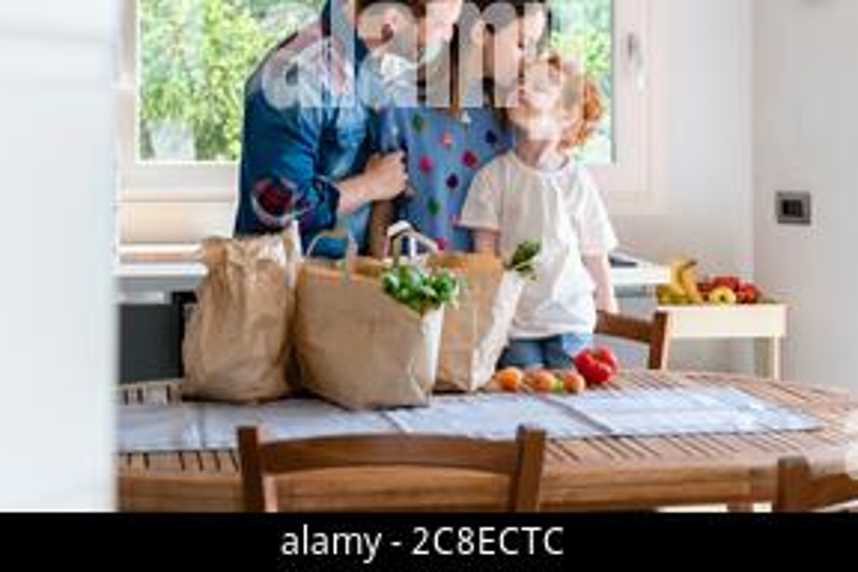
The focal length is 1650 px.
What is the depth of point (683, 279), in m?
4.22
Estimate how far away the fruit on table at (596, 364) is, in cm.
227.1
